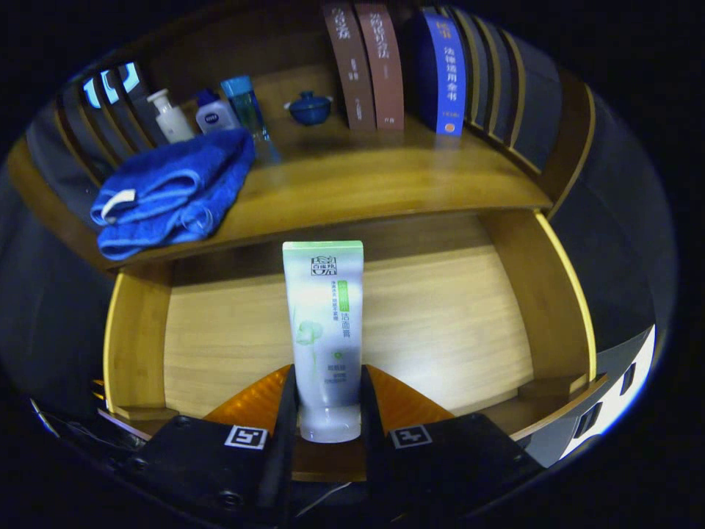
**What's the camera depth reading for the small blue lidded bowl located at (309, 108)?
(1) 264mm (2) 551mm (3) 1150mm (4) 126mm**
1

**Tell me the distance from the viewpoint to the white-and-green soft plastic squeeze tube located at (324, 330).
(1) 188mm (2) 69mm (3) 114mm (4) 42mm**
3

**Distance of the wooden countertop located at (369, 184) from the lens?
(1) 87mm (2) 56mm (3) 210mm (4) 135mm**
3

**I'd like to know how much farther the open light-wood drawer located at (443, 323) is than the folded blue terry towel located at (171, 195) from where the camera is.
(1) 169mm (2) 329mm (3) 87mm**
3

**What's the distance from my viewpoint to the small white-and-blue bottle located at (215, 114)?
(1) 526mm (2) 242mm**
2

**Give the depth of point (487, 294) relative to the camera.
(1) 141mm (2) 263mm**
2

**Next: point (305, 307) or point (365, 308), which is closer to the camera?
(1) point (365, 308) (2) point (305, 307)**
2

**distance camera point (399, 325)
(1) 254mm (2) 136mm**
1

